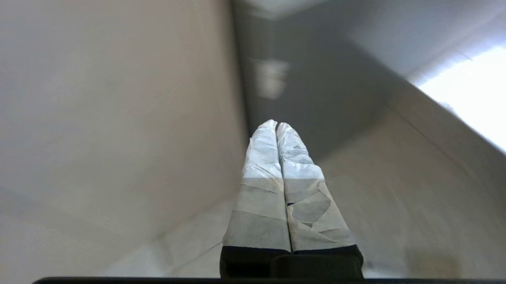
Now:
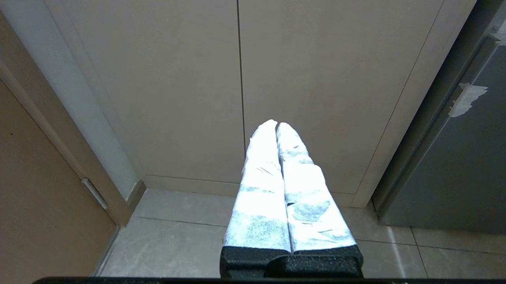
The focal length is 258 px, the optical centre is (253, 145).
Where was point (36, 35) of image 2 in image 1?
out of view
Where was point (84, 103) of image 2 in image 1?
out of view
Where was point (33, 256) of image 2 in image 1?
out of view
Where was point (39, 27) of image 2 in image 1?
out of view
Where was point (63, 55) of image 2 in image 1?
out of view
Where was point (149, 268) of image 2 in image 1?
out of view
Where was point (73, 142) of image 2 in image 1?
out of view
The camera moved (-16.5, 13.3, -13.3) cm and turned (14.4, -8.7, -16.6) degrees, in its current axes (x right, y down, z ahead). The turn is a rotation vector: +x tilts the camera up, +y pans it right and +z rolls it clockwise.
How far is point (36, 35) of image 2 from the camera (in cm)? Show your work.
Match in image 1: out of view, so can't triangulate
Estimated depth ≈ 66.2 cm
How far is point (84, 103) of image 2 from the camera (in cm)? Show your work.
Match in image 1: out of view, so can't triangulate
Estimated depth ≈ 85.3 cm
